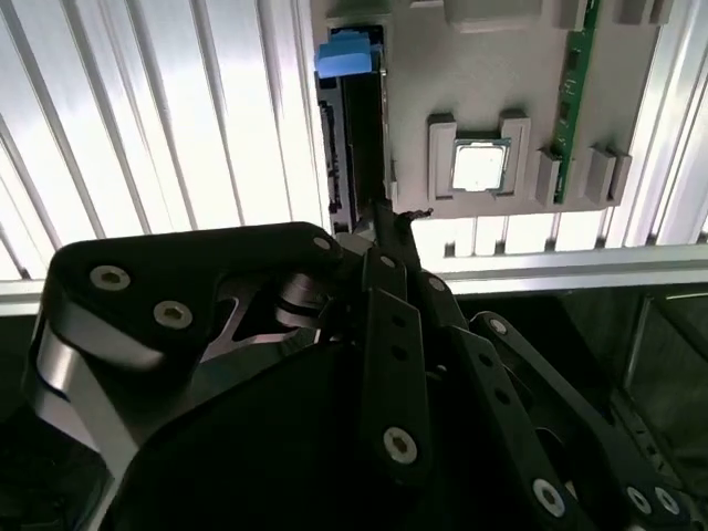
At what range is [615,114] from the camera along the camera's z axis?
284 millimetres

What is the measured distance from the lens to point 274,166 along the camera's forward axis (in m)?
0.32

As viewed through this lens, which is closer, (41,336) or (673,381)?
(41,336)

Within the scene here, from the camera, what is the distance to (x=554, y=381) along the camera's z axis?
105 millimetres

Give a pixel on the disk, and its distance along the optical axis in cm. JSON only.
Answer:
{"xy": [352, 133], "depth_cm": 15.0}

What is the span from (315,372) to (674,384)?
165.0 cm

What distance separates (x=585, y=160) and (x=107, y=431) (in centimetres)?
32.0

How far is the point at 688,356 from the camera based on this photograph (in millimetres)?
1274

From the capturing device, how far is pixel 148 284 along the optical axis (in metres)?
0.08

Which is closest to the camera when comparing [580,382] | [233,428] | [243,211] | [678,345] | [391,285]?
[233,428]

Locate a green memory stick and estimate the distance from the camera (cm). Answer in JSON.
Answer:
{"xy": [575, 100], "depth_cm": 26.0}

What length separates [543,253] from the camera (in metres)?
0.35

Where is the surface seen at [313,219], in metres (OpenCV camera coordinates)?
(-0.030, -0.033, 0.338)

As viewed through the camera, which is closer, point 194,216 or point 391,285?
point 391,285

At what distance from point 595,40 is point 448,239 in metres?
0.16

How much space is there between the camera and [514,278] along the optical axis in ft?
1.19

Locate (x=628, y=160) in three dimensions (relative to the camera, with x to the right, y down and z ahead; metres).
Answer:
(0.177, -0.065, 0.277)

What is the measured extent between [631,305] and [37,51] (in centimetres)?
150.8

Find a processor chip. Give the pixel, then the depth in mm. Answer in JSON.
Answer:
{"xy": [481, 166], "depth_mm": 292}

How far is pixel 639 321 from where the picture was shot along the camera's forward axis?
1224 millimetres
